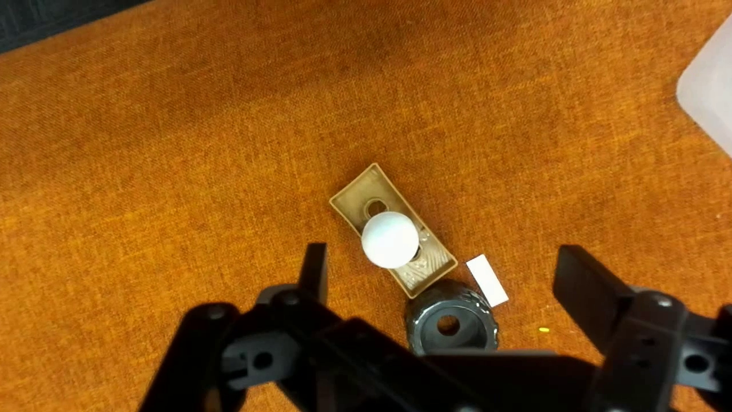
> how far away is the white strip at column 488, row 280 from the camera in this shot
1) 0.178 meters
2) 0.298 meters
2
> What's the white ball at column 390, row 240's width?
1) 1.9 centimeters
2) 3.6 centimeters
2
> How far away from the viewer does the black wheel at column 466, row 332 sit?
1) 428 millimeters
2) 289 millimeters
2
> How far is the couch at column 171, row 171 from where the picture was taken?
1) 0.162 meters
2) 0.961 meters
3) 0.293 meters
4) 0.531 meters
3
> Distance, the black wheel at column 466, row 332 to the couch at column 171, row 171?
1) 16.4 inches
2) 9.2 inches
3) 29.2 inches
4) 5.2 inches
2
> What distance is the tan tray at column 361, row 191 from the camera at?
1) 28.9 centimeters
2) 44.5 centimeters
1
